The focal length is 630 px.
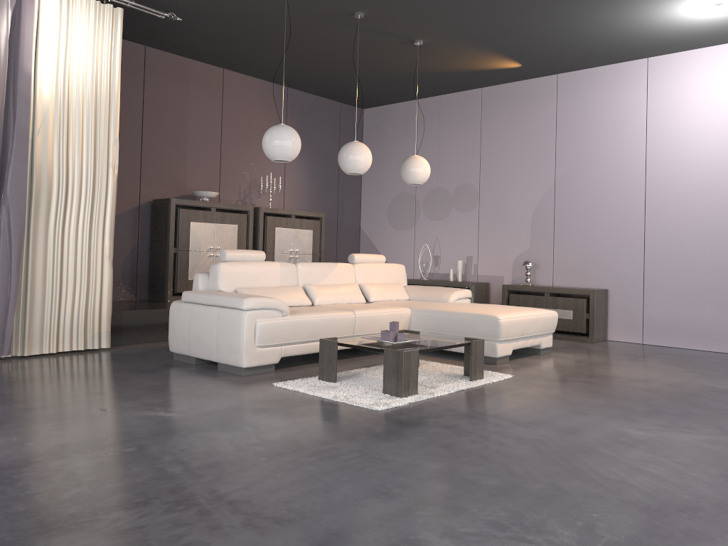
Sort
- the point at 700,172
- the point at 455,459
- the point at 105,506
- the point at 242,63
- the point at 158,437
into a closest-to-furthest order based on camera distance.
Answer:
the point at 105,506, the point at 455,459, the point at 158,437, the point at 700,172, the point at 242,63

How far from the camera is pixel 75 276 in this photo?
5.00 m

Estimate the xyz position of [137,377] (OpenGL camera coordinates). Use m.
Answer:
(-1.48, -0.88, -4.11)

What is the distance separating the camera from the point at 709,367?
5183 mm

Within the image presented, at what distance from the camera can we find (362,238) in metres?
9.20

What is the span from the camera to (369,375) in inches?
171

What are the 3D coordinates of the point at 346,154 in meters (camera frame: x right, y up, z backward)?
(-0.15, 0.76, -5.47)

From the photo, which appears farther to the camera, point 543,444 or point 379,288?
point 379,288

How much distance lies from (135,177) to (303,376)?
3.44 m

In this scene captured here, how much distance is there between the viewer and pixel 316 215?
316 inches

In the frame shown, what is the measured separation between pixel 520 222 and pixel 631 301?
1.56 meters

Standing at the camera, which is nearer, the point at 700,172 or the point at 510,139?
the point at 700,172

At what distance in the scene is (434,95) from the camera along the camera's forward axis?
8.39 metres

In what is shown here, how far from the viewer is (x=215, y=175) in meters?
7.35

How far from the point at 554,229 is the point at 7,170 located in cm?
548

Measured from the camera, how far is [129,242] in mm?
6558

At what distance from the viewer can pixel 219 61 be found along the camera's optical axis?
7.16 meters

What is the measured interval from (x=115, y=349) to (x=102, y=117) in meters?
1.91

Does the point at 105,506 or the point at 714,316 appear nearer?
the point at 105,506

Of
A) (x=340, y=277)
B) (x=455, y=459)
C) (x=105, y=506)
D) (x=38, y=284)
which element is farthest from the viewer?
(x=340, y=277)

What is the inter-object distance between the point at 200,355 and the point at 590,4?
4.24 m

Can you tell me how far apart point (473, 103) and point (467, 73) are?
0.73 metres

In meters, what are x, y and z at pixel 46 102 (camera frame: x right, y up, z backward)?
(-2.43, 1.07, -4.82)
